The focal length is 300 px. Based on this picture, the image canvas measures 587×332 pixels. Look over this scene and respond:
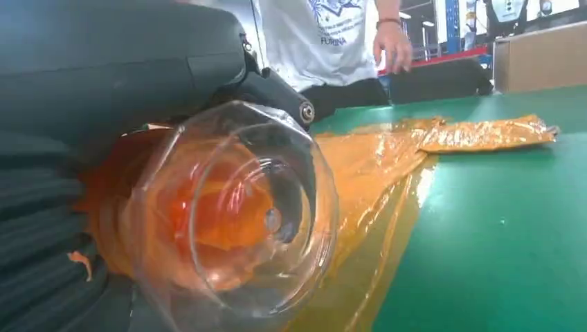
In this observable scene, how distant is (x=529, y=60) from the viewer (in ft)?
1.980

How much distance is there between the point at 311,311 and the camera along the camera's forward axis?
14.2cm

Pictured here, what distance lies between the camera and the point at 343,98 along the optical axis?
860 millimetres

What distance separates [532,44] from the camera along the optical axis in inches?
23.39

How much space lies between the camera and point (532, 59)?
1.965 feet

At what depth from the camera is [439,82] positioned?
0.744 meters

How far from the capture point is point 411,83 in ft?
2.538

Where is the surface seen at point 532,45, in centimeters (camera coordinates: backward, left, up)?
(-59.5, -47.7, 24.7)

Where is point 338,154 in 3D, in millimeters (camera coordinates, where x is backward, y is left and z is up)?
(-388, -54, 17)

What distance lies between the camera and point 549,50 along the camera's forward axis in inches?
22.95

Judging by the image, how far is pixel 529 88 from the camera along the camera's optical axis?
2.019 ft
